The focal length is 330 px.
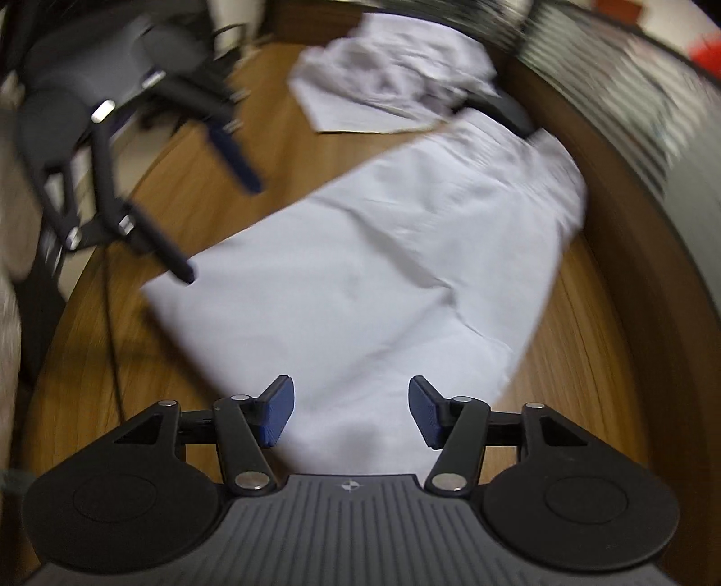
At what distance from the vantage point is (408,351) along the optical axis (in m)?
0.219

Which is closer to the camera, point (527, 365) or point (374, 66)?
point (527, 365)

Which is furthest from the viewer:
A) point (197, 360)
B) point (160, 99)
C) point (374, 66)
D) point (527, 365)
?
point (374, 66)

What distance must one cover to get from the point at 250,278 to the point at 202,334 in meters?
0.053

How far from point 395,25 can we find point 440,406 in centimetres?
72.0

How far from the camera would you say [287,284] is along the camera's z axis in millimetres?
231

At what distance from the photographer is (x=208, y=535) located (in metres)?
0.041

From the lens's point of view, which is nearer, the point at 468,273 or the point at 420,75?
the point at 468,273

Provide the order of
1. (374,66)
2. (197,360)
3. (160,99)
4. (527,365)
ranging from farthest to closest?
(374,66) > (527,365) > (197,360) > (160,99)

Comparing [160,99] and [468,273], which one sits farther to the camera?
[468,273]

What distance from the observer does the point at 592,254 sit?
38.1 centimetres

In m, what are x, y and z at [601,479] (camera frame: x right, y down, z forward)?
(0.051, 0.034, 0.047)

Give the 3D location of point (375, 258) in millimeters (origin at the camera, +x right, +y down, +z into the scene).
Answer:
(22, -37, 258)

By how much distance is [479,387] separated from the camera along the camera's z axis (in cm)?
21.9

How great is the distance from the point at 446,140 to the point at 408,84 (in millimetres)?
198

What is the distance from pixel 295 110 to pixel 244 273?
0.323 metres

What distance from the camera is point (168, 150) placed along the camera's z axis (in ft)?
1.085

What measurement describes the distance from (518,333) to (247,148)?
344 millimetres

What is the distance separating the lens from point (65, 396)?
168mm

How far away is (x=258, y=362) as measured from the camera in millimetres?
194

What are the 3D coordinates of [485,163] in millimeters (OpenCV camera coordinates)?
(167, -174, 360)

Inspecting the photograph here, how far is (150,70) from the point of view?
0.107m

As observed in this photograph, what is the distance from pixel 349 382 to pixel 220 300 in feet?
0.326
